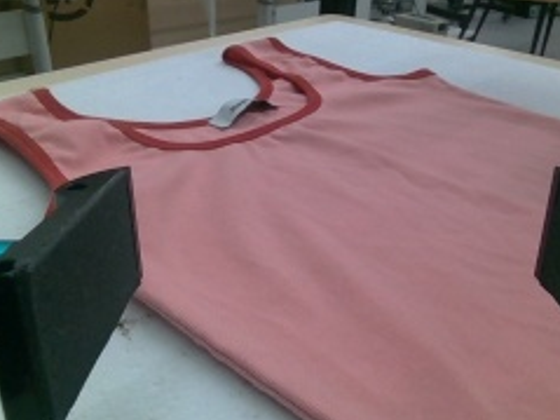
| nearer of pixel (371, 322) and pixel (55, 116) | pixel (371, 322) |
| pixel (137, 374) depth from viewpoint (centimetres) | 16 |
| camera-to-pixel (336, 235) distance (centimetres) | 23 |
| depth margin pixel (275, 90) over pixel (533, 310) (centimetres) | 20 |
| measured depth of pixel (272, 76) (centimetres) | 41 |
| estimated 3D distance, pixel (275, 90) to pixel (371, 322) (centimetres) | 25 |
